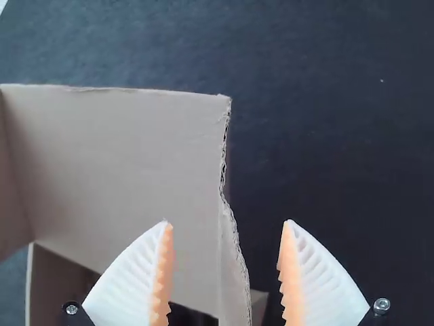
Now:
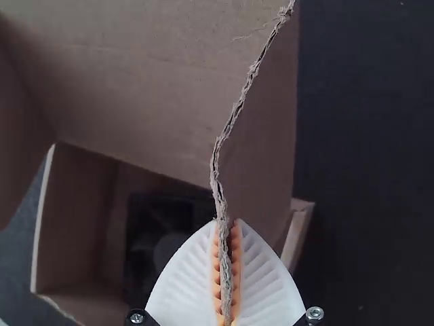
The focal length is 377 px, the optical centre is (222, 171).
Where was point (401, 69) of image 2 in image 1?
[376, 155]
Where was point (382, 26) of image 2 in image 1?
[359, 108]
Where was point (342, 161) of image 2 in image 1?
hidden
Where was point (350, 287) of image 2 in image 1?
out of view
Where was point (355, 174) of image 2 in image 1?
hidden
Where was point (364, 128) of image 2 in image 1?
[334, 219]
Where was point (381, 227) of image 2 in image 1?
hidden
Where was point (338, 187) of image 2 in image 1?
hidden
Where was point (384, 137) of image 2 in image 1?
[353, 227]
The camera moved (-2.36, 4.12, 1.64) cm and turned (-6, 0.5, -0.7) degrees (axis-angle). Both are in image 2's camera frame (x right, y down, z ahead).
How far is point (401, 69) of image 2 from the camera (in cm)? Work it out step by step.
Same point in image 1: (376, 155)
Lens distortion: too large to triangulate
Estimated depth ≈ 25.4 cm
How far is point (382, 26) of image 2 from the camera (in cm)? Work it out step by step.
Same point in image 1: (359, 108)
Lens distortion: too large to triangulate
Estimated depth ≈ 26.0 cm
